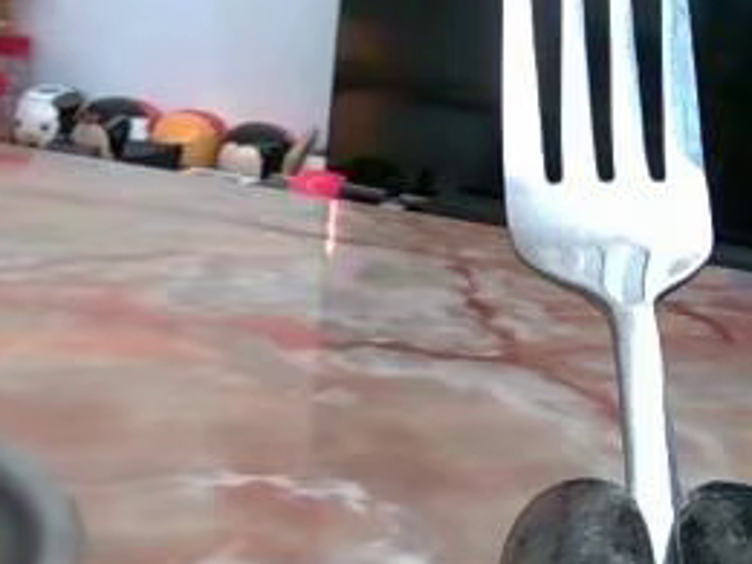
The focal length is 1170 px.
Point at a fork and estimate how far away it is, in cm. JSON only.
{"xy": [626, 238], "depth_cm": 12.7}
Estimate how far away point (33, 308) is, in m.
0.560
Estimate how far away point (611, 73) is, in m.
0.143
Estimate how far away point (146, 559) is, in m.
0.346
